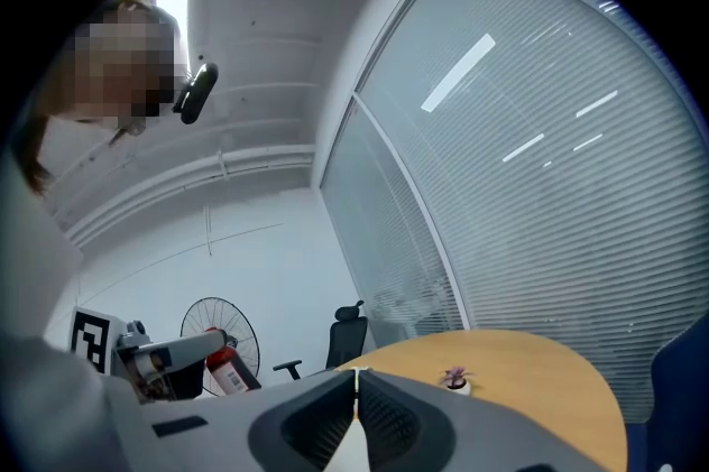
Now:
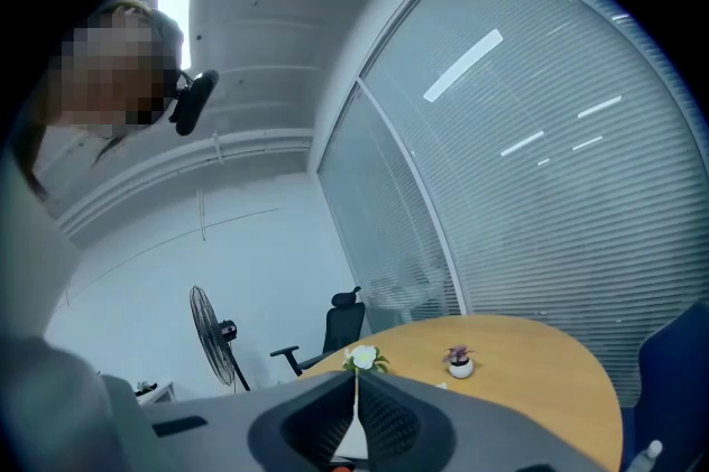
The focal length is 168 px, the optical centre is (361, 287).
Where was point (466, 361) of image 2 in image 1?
[462, 384]
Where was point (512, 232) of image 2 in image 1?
[514, 242]
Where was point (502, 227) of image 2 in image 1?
[503, 237]
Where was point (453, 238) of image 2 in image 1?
[454, 250]
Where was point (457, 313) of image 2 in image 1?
[460, 327]
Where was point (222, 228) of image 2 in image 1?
[228, 243]
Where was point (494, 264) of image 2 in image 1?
[497, 276]
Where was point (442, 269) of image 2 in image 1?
[443, 283]
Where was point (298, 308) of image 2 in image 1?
[303, 322]
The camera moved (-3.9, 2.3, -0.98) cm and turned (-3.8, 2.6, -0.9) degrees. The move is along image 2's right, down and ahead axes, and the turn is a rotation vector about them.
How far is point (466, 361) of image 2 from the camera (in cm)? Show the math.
Match in image 1: (462, 384)
Lens distortion: too large to triangulate
Depth by eye: about 36.6 cm
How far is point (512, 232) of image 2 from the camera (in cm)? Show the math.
Match in image 1: (514, 242)
Lens distortion: too large to triangulate
Depth by eye: about 48.8 cm
